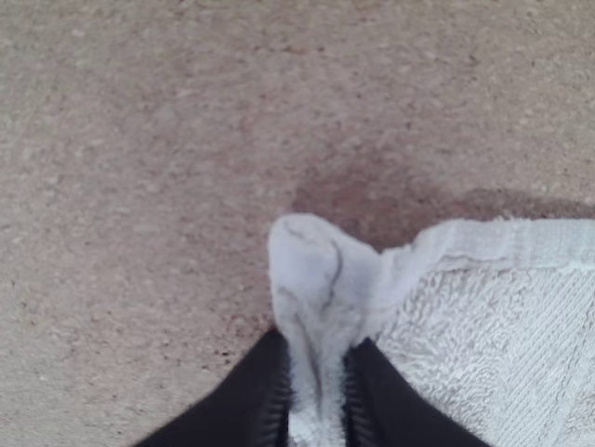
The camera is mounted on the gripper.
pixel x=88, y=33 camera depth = 2.9 inches
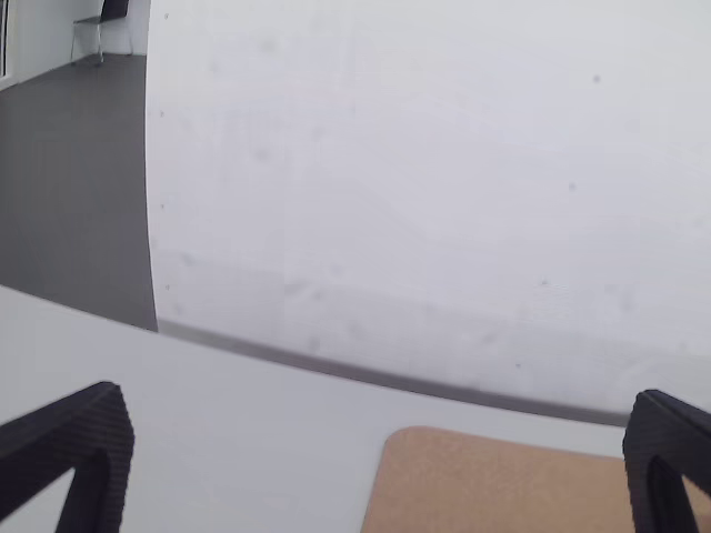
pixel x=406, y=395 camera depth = 23.9 inches
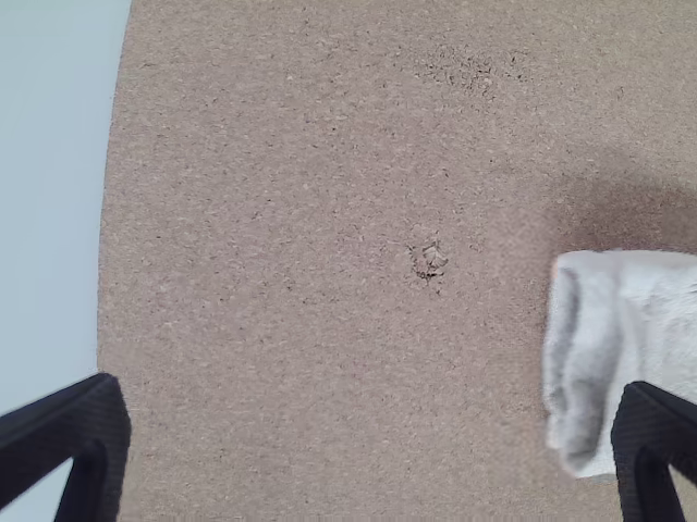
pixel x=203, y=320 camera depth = 8.1 inches
